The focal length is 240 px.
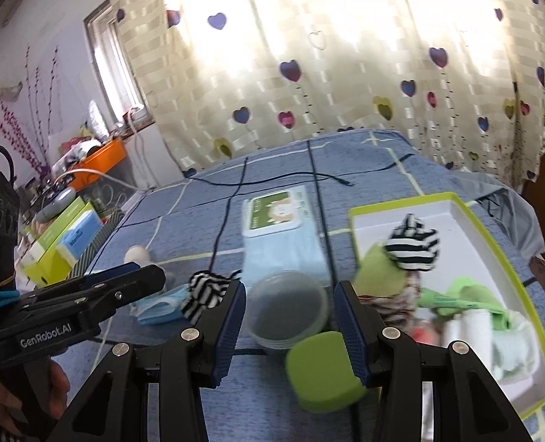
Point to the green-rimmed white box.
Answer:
(479, 257)

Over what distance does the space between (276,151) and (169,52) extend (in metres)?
0.393

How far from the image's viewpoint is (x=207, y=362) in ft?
0.221

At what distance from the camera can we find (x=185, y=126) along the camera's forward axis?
1.922 ft

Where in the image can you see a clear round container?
(287, 310)

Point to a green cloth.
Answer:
(466, 297)

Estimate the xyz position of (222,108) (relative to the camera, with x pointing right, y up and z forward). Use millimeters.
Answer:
(-131, 292, 572)

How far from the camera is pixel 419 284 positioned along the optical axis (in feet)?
0.493

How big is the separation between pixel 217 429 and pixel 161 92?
2.196 ft

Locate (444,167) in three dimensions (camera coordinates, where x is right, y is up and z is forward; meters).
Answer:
(0.302, 0.097, 0.343)

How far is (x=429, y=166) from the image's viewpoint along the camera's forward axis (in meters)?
0.356

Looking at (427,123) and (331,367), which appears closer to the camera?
(331,367)

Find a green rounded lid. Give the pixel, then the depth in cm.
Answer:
[324,372], 12.6 cm

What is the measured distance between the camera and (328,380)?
0.397 ft

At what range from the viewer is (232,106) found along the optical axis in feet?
1.873

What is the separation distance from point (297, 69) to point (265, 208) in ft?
1.510

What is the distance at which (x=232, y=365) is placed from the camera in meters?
0.201

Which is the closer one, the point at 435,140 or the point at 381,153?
the point at 381,153

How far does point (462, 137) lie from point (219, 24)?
766mm

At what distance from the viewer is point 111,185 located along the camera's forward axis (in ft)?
2.247

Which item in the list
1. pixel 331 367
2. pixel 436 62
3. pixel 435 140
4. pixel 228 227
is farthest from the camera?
pixel 435 140
